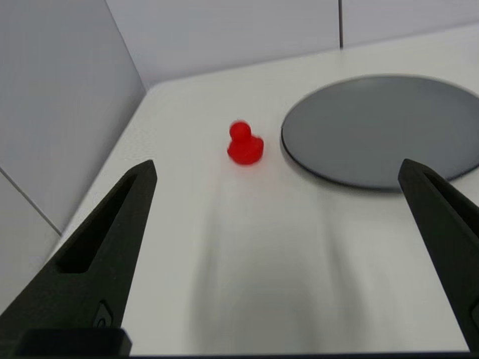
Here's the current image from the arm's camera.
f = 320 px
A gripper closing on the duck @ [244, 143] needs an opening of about 1.6 in.
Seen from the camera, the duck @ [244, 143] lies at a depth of 14.9 in.
